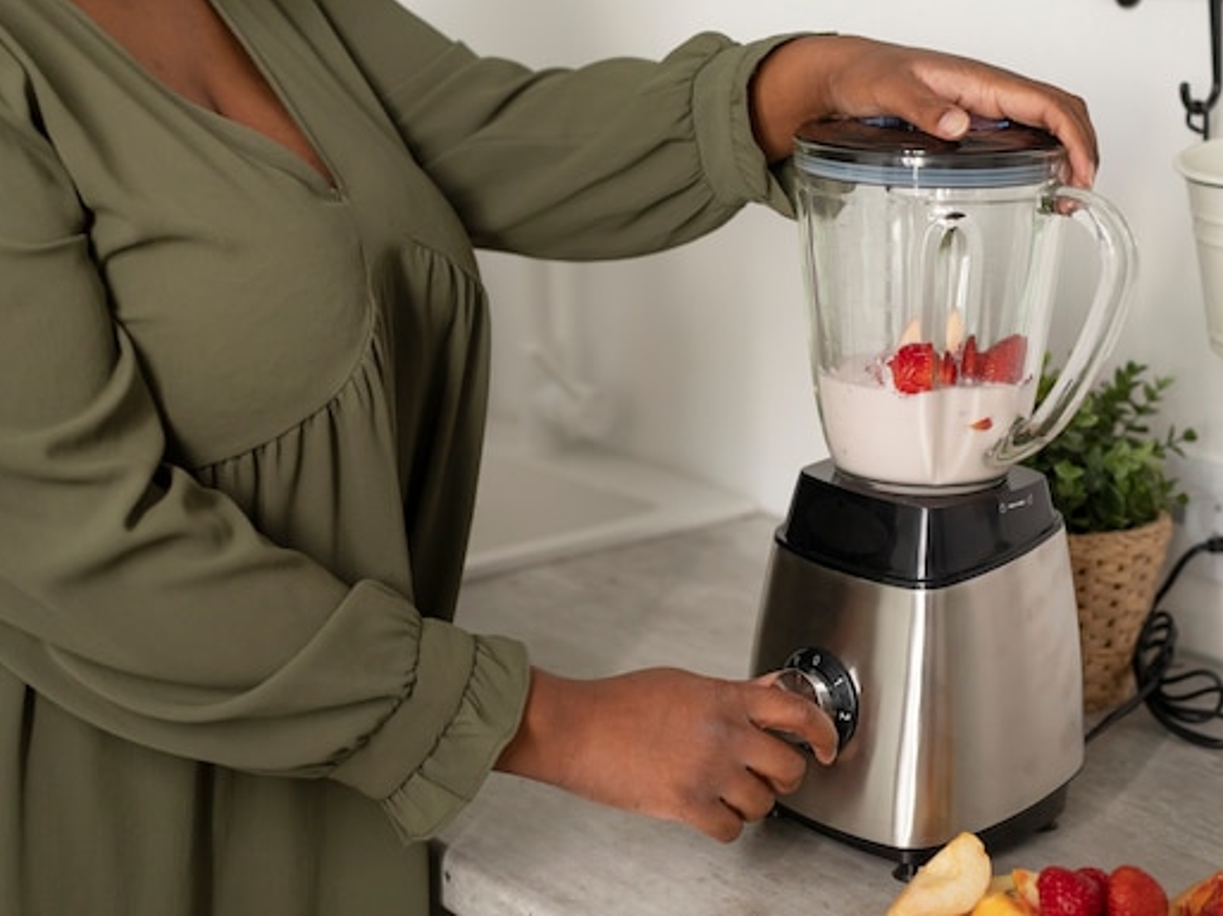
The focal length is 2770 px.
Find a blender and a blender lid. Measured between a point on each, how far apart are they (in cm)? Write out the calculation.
Blender: pixel (938, 485), depth ≈ 146.8 cm
Blender lid: pixel (926, 153), depth ≈ 142.9 cm
Difference across the image ≈ 17.2 cm
Depth difference = 146.8 - 142.9 = 3.9 cm
Straight-line distance = √(difference across the image² + depth difference²) = √(17.2² + 3.9²) = 17.6 cm
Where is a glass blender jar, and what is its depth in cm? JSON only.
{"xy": [942, 296], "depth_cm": 151.2}
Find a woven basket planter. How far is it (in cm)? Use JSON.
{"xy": [1114, 602], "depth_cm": 164.2}
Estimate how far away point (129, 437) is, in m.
1.321
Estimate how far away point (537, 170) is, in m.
1.662
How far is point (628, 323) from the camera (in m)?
2.189
